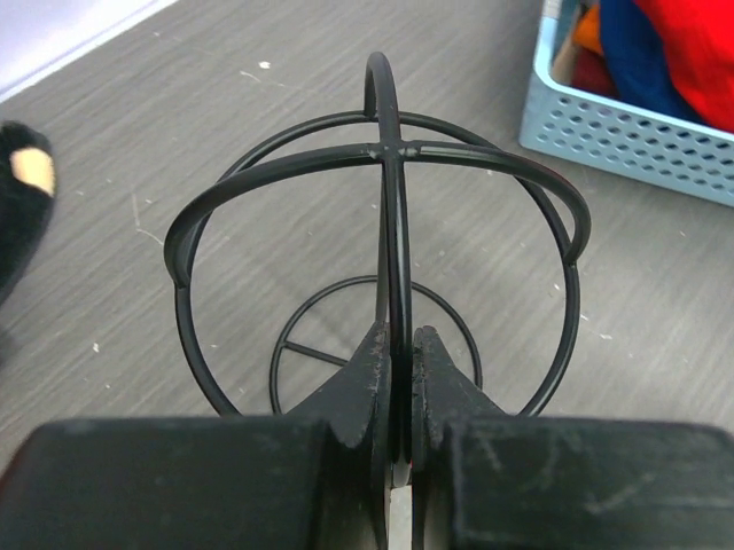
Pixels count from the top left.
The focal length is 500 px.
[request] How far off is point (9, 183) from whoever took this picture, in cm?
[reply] approximately 36.0 cm
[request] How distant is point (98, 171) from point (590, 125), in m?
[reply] approximately 0.371 m
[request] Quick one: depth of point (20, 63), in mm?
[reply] approximately 413 mm
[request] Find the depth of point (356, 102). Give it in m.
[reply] approximately 0.420 m
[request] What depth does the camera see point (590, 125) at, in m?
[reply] approximately 0.357 m
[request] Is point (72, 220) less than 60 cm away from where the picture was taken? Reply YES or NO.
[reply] YES
